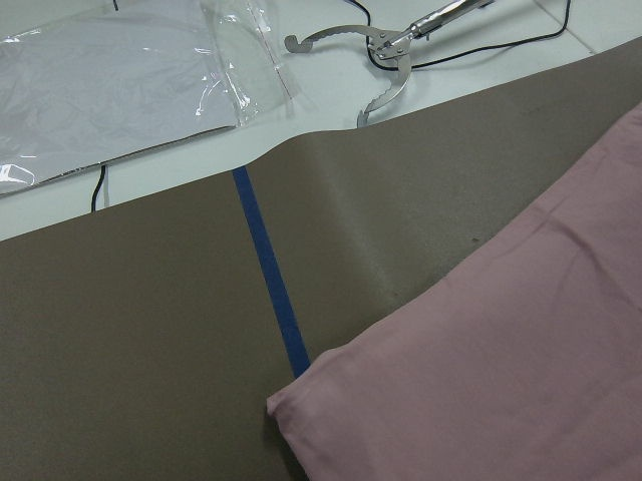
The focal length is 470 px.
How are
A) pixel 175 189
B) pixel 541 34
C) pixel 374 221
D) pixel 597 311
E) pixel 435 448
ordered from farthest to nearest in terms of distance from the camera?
1. pixel 541 34
2. pixel 175 189
3. pixel 374 221
4. pixel 597 311
5. pixel 435 448

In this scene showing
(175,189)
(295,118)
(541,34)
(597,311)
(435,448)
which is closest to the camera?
(435,448)

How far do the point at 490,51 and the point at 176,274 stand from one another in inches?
17.72

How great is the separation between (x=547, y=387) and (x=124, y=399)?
0.22m

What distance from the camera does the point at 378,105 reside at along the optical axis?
0.49 metres

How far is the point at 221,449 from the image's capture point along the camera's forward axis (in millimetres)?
229

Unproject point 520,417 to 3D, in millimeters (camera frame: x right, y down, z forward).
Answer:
(95, 83, 223)

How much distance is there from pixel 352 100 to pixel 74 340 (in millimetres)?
369

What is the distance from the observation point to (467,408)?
0.23 metres

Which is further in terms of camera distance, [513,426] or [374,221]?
[374,221]

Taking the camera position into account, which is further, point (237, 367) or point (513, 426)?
point (237, 367)

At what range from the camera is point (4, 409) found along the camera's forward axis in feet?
0.82

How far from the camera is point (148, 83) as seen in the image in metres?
0.56

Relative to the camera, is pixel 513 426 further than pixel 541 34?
No

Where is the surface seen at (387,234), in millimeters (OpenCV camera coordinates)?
(41, -5, 287)

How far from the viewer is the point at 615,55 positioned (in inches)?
13.99

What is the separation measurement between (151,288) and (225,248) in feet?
0.16

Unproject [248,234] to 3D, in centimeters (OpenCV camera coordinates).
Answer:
(-4.7, -0.5, 29.8)

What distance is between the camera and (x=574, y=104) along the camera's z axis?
0.33 m

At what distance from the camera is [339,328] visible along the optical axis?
0.26 m

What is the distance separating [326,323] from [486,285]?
0.09 meters

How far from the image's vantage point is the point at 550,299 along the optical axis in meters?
0.25

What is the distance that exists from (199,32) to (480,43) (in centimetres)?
35.3
